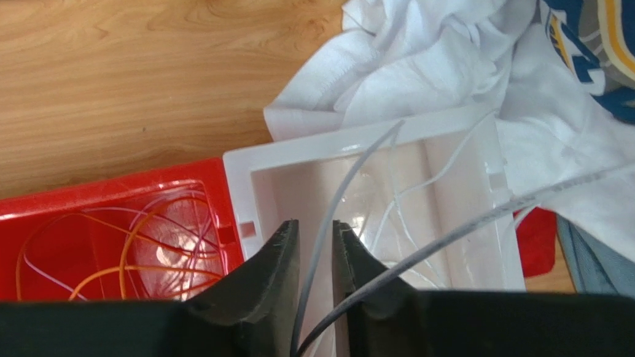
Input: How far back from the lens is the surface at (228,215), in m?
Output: Around 0.18 m.
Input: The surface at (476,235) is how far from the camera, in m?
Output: Around 0.19 m.
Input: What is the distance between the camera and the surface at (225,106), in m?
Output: Around 0.25 m.
